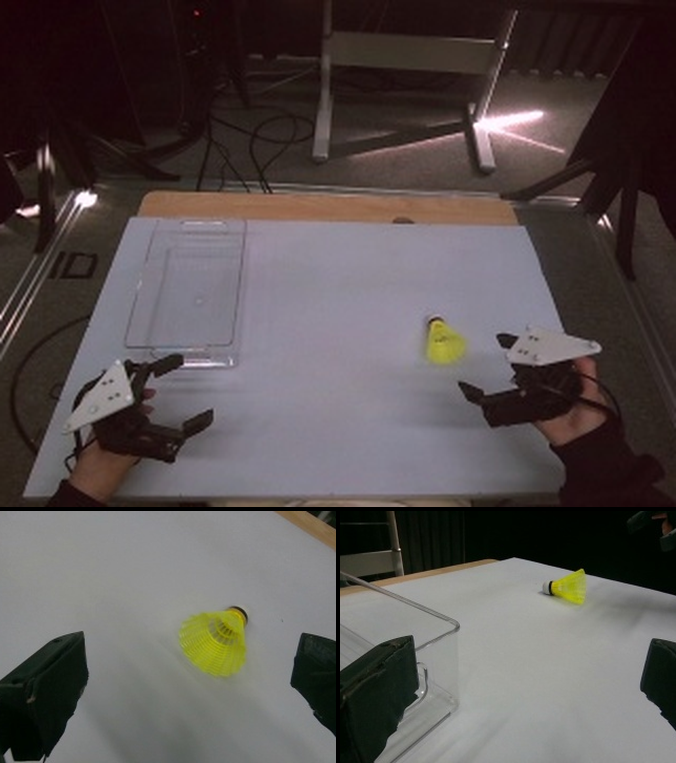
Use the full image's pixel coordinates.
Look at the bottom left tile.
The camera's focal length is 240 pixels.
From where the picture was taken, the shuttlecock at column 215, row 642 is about 0.245 m away.
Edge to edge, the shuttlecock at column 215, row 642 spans 0.066 m.
